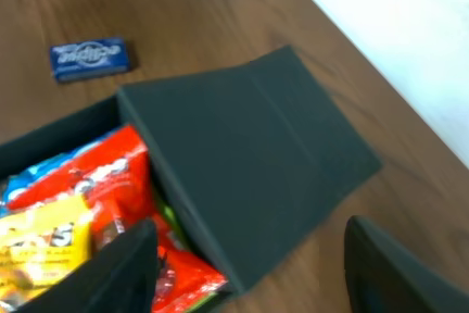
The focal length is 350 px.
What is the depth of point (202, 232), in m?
0.279
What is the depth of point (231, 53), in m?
0.454
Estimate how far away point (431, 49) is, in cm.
46.2
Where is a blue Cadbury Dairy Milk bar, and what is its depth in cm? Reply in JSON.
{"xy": [93, 58], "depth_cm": 37.8}
